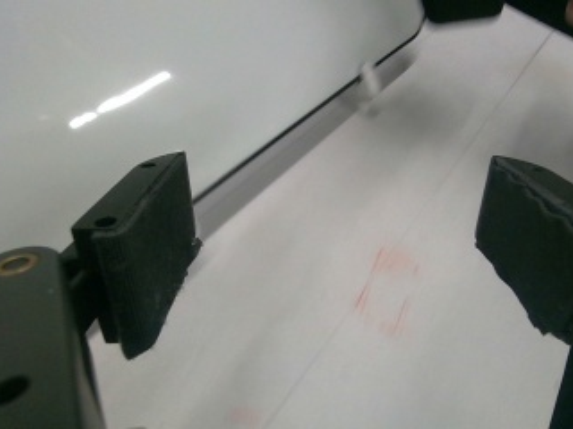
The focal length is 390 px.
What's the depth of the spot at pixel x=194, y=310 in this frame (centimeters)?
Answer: About 18.5 centimeters
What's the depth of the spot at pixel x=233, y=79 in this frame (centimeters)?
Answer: About 19.3 centimeters
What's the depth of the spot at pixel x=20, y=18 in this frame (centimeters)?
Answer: About 13.5 centimeters
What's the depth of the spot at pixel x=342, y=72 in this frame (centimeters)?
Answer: About 24.8 centimeters
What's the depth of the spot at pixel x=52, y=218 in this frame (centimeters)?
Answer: About 14.8 centimeters
